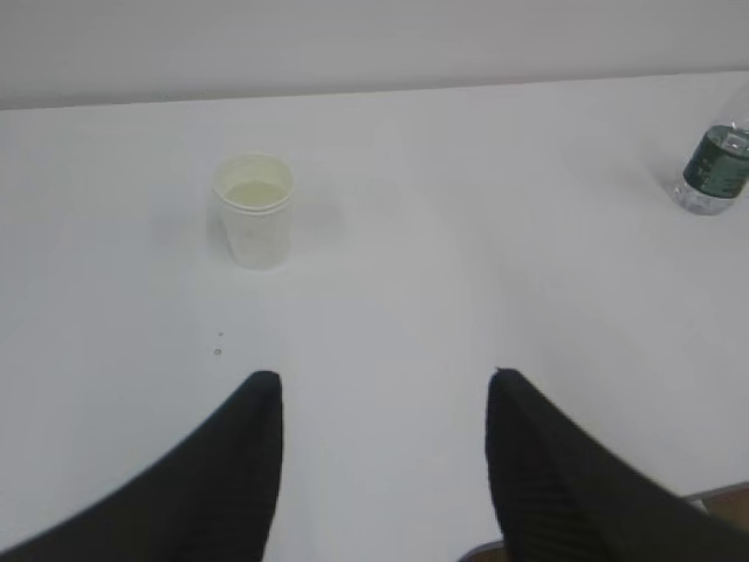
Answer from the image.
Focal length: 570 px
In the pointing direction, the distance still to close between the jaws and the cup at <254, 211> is 0.349 metres.
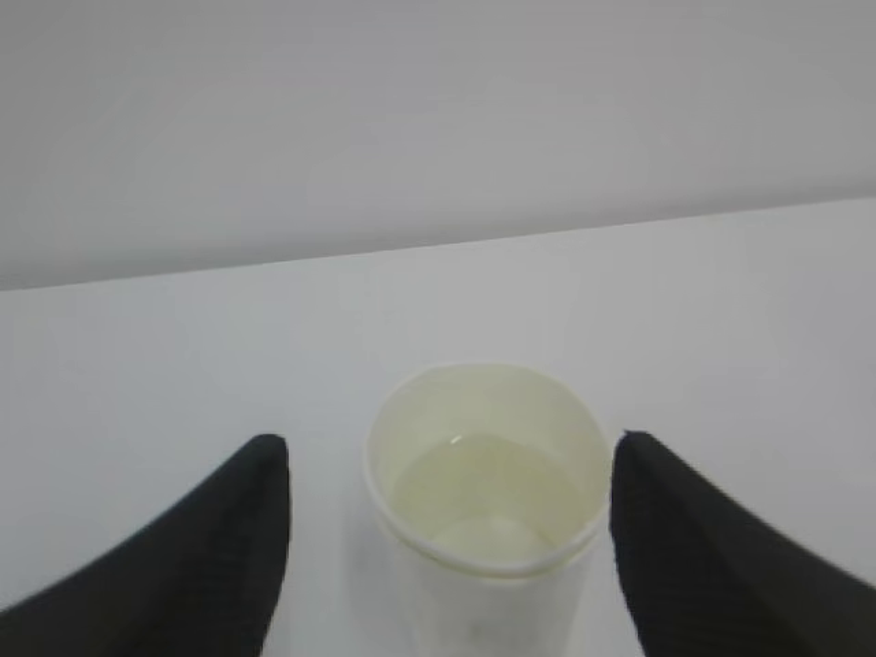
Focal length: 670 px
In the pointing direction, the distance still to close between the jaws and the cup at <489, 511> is 0.089 metres.
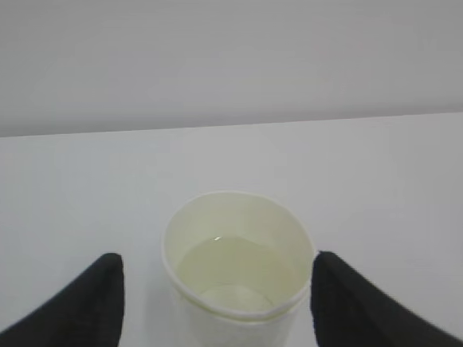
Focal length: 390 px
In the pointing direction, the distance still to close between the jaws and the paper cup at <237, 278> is 0.084 metres.
